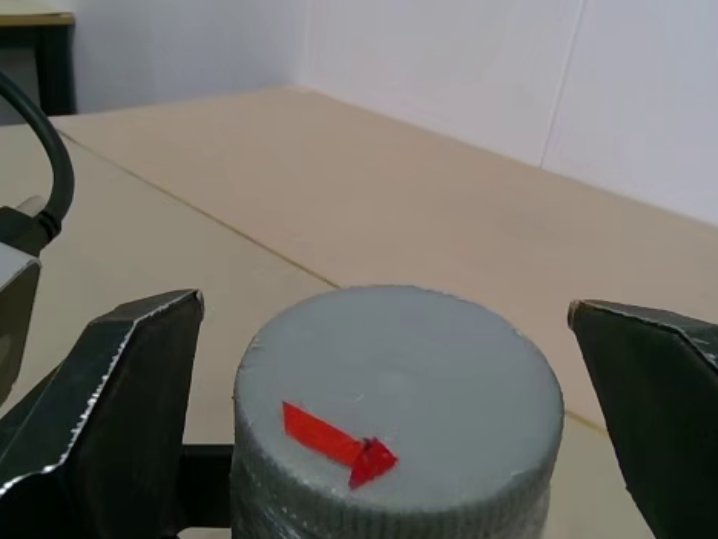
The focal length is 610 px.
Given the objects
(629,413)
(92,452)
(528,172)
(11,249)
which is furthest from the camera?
(528,172)

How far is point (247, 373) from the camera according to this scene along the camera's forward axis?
3.31 inches

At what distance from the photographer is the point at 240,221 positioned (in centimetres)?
49.1

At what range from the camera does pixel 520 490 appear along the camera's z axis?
0.240ft

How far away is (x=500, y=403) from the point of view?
81mm

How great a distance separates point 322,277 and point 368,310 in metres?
0.334

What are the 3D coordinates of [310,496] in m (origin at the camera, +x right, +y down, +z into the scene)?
(-0.006, 0.026, 0.071)

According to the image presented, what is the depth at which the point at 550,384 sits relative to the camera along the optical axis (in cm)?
8.4

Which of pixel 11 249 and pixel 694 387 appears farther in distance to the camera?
pixel 11 249

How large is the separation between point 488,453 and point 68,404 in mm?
48

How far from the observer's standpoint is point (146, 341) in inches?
3.00

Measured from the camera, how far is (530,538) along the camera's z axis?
81 millimetres

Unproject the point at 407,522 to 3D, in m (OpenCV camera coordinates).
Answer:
(0.005, 0.028, 0.069)

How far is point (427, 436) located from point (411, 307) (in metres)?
0.026

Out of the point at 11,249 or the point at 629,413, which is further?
the point at 11,249

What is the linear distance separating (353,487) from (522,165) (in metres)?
0.714

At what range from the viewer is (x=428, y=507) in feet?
0.226
